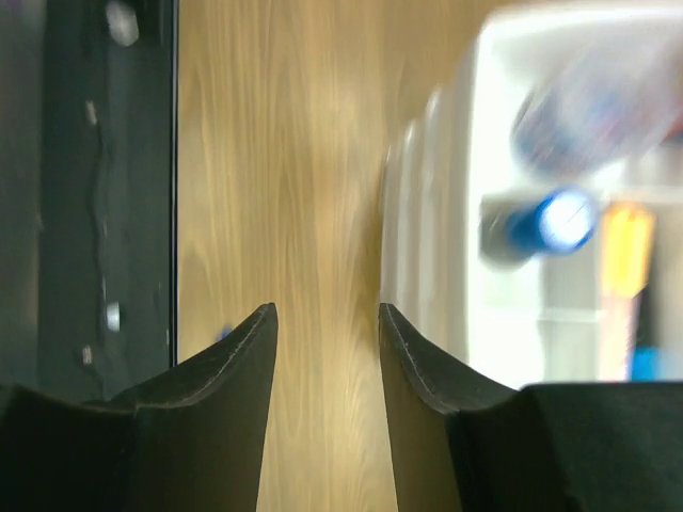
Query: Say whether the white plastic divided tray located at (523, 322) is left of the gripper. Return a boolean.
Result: false
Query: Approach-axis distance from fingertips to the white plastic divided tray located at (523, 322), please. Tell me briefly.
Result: 1.8 inches in the pointing direction.
